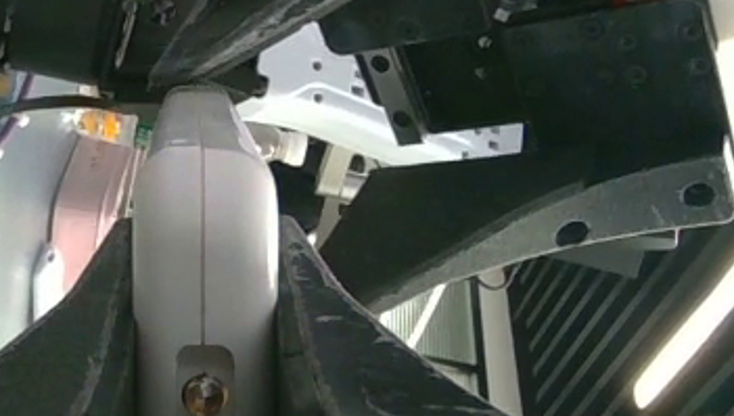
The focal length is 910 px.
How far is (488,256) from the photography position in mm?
245

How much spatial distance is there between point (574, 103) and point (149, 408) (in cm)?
18.5

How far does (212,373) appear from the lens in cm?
9.8

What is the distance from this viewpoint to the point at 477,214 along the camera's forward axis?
0.820 feet

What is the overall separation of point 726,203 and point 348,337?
0.181m

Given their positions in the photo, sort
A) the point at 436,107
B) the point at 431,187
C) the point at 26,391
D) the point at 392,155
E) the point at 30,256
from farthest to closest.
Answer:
the point at 30,256 → the point at 392,155 → the point at 436,107 → the point at 431,187 → the point at 26,391

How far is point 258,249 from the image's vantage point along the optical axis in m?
0.100

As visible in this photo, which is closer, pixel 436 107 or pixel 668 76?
pixel 668 76

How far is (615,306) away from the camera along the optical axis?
4348 millimetres

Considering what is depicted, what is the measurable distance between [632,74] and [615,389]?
13.845ft

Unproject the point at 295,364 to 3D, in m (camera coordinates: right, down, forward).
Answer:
(-0.007, 0.015, 0.087)

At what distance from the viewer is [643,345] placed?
4.119m

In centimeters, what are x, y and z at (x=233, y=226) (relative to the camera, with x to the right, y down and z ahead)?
(-1.5, 0.2, 9.9)

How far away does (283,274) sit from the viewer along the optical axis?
0.110 m

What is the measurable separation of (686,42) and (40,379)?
0.202 meters

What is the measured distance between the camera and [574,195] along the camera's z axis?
0.245 meters

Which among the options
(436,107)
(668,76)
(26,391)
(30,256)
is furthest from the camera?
(30,256)

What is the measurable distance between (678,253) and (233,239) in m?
4.045

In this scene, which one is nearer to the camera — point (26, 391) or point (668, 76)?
point (26, 391)

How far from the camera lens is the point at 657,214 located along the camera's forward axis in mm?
251

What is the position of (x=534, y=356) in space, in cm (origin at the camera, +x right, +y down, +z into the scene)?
(81.0, 73.2, 484.1)
